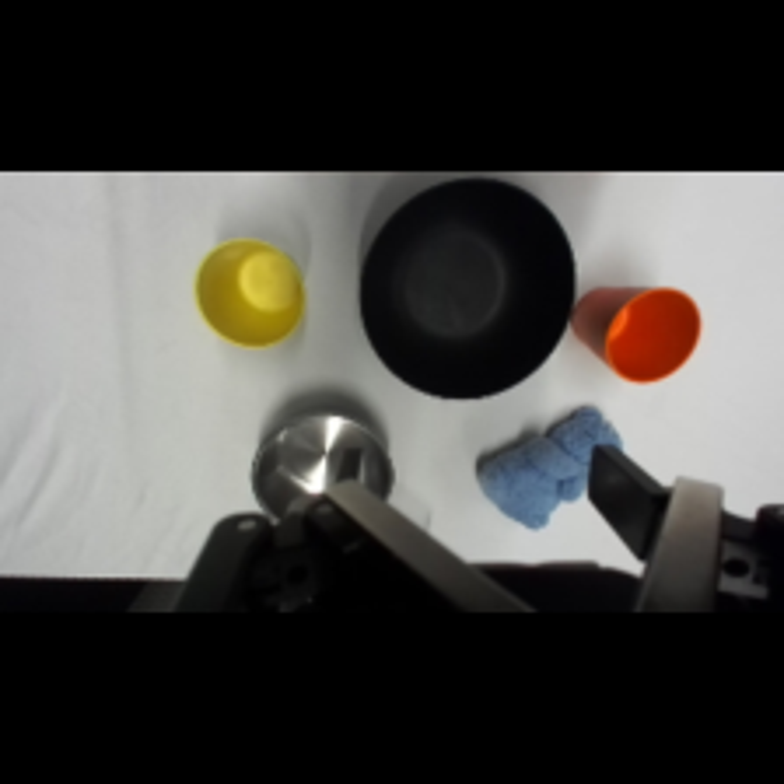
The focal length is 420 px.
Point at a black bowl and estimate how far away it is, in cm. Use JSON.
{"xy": [470, 288], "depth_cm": 39.4}
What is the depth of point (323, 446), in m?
0.43
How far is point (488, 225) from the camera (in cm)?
36.6
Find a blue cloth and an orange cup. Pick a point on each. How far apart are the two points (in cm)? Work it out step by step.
Blue cloth: pixel (533, 481), depth: about 42.2 cm
Orange cup: pixel (645, 337), depth: about 39.3 cm
Difference across the image: about 16.8 cm
Depth difference = 42.2 - 39.3 = 2.9 cm
Total distance = sqrt(difference across the image^2 + depth difference^2) = sqrt(16.8^2 + 2.9^2) = 17.0 cm
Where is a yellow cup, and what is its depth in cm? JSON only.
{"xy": [250, 292], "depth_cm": 38.0}
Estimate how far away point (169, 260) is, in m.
0.37
